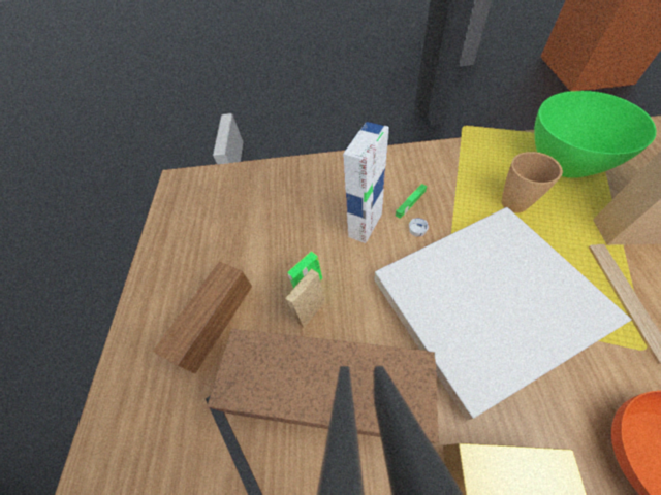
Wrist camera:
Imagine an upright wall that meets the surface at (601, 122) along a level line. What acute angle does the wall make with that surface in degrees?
23
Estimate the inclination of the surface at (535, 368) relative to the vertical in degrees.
90
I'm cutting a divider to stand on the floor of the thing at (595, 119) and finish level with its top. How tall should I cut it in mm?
89
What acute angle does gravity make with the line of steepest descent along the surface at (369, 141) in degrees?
90
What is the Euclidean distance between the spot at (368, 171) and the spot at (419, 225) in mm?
185
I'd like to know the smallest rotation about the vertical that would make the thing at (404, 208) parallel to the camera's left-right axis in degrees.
49
